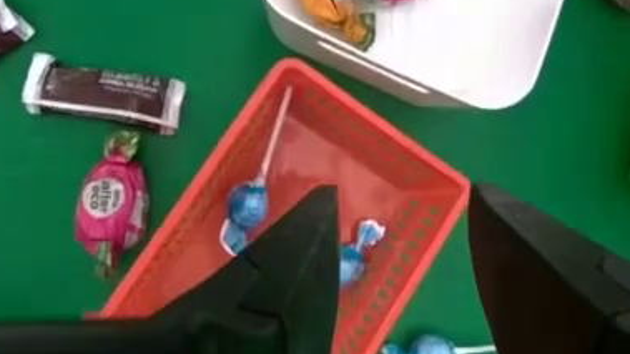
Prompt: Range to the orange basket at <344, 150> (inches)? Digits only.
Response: 12.0

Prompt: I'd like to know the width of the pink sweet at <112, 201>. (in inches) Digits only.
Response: 1.3

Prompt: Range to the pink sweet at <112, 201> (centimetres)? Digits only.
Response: 26.9

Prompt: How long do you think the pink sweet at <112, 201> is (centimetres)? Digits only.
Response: 7.3

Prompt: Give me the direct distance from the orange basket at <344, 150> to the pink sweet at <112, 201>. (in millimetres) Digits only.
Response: 124

